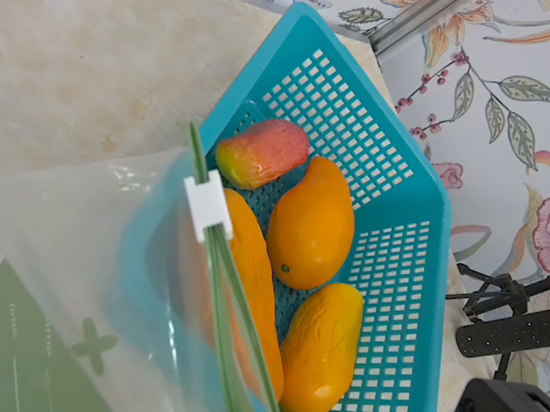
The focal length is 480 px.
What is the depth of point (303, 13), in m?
0.452
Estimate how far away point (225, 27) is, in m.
0.548
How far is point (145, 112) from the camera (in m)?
0.418
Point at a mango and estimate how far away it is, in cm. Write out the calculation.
Location: (268, 150)
Opposite edges: (250, 127), (276, 179)
Span in the image = √((276 − 250)² + (179 − 127)²) = 58 px
Real span ≈ 5.0 cm
Depth = focal length × real span ÷ span in the image = 480 × 5.0 ÷ 58 = 41.4 cm
